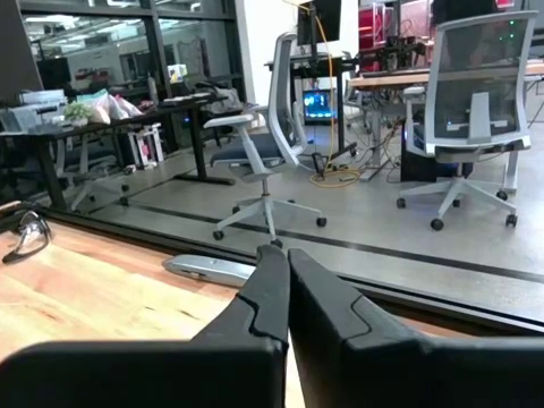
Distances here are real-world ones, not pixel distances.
Between the point at [387, 18] and the point at [79, 115], the distance is 2.50 metres.
The distance from the camera to the point at [79, 115] is 2.01 metres.
The picture puts the point at [287, 300] at a depth of 0.07 metres.
The direct distance between the point at [214, 203] and the point at [287, 300] works out to 2.69 metres.
The distance between the lens and the point at [314, 215] is 2.38 metres.
